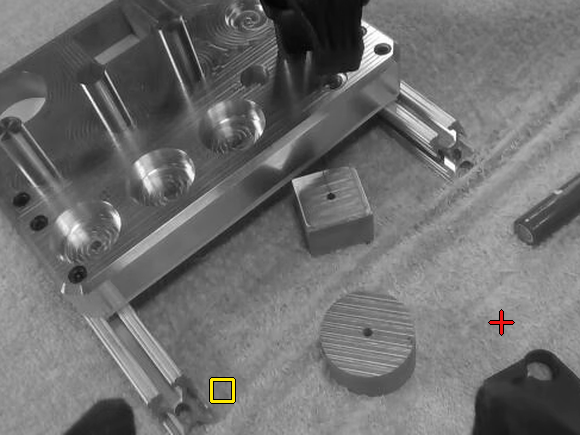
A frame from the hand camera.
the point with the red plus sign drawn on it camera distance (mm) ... 401
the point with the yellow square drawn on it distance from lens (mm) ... 405
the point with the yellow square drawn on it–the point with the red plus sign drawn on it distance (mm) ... 159
